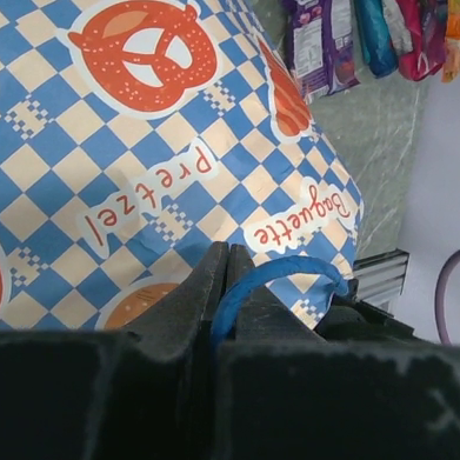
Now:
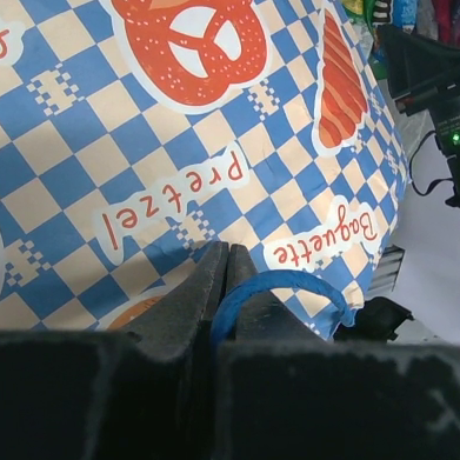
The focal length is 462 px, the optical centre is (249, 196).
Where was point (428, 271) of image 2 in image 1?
[434, 271]
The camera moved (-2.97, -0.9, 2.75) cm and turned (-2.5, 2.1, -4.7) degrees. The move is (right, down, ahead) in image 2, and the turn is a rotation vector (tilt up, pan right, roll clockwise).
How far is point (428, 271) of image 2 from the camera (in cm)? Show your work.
Same point in image 1: (434, 271)
Lens distortion: small
Corrected for the turn = (434, 271) rotated by (2.5, -2.1, 4.7) degrees = (408, 263)
Disparity in x = 408 - 428 = -20 px
Pixels from centre = 408 - 249 = 159 px
Depth = (focal length * move right - pixels from centre * move ahead) / disparity = (462 * (-2.97) - 159 * 2.75) / (-20) = (-1372.14 - 437.25) / (-20) = -1809.39 / (-20) = 90.5 cm
